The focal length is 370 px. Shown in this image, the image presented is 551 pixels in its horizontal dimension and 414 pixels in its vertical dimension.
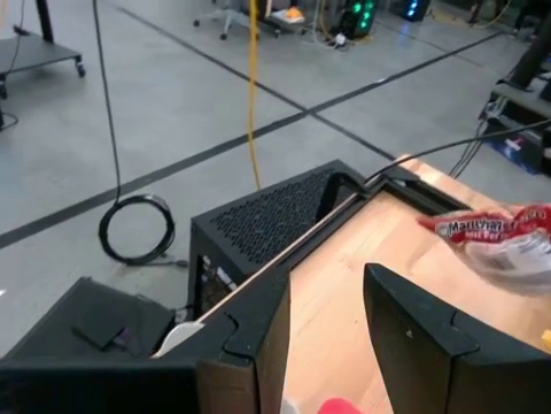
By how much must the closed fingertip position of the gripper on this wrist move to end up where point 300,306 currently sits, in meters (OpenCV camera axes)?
(0.017, 0.105, 0.357)

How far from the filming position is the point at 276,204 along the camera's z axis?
1055mm

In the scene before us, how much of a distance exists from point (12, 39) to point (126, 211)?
174.0 centimetres

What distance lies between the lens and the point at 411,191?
686 mm

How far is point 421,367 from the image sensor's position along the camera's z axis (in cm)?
6.8

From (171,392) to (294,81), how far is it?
3458mm

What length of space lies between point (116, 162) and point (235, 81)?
1.461 m

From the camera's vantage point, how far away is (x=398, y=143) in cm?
278.7

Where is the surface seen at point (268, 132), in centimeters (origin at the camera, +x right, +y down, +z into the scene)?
(-4.8, -50.2, 253.6)

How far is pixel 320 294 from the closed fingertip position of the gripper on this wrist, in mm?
392

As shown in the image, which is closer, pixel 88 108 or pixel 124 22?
pixel 88 108

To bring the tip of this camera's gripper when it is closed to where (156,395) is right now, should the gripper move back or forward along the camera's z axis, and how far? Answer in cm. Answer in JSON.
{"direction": "back", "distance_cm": 7.3}

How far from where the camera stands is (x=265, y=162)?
2.250 m

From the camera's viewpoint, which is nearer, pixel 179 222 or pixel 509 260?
pixel 509 260

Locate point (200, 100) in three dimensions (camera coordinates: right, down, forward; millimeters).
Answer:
(-534, -757, 2681)

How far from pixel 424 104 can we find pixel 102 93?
274.9 centimetres

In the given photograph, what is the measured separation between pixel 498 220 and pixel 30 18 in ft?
11.728

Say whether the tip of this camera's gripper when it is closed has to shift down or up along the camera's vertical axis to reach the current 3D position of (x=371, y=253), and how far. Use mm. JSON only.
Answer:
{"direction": "down", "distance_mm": 51}

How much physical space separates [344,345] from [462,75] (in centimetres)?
482.5

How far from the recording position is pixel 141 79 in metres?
2.751

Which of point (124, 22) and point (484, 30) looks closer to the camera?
point (124, 22)

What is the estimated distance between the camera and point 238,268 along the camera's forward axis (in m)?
0.860

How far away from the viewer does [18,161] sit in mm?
1840

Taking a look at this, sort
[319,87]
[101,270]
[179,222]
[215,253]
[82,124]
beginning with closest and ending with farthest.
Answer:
[215,253]
[101,270]
[179,222]
[82,124]
[319,87]

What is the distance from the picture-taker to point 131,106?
244.5 cm

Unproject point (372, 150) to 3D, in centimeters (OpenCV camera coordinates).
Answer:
(69.3, -40.4, 263.0)

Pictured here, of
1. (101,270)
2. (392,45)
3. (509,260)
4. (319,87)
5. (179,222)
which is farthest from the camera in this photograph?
(392,45)
